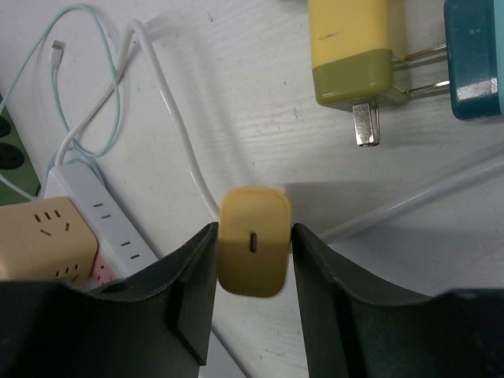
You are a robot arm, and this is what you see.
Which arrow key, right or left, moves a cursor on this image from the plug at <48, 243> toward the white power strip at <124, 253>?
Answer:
Right.
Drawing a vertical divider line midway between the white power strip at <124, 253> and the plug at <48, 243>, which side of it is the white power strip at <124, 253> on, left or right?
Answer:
Right.
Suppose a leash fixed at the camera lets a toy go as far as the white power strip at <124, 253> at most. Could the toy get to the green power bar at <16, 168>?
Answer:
No.
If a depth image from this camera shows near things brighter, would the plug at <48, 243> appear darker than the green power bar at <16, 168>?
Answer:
No.
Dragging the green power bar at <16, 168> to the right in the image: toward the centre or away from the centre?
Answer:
Toward the centre.
